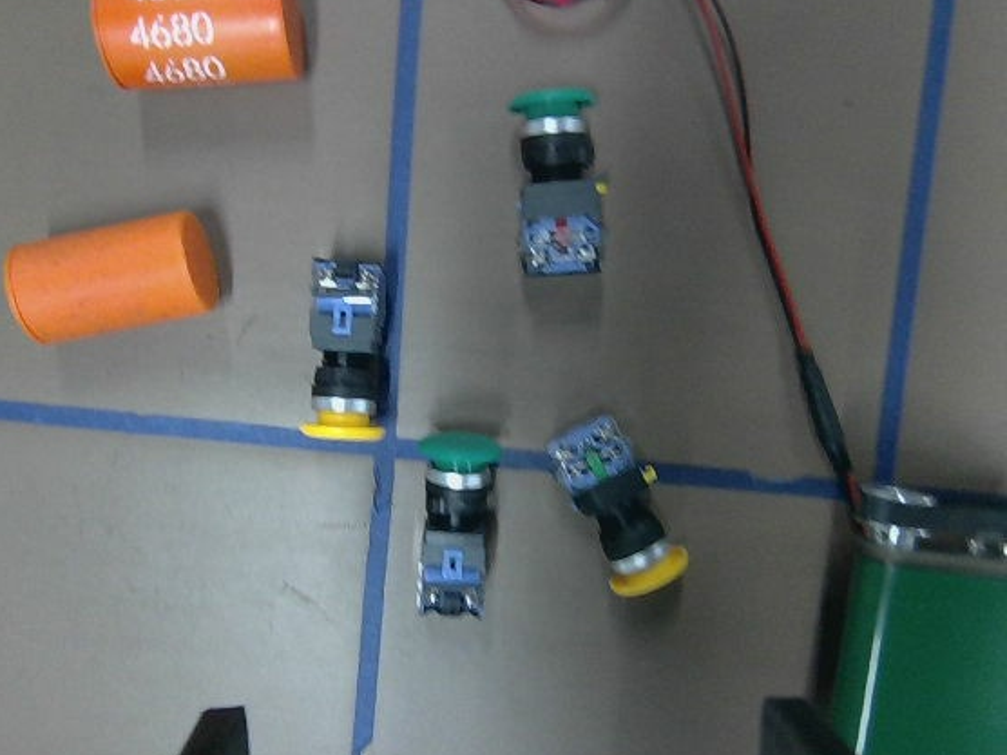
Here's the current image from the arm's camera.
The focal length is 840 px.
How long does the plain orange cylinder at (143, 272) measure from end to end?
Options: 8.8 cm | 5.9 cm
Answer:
8.8 cm
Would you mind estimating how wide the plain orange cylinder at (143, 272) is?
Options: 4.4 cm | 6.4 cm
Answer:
4.4 cm
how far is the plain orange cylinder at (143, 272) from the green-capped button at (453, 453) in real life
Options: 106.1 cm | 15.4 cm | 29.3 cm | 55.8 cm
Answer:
15.4 cm
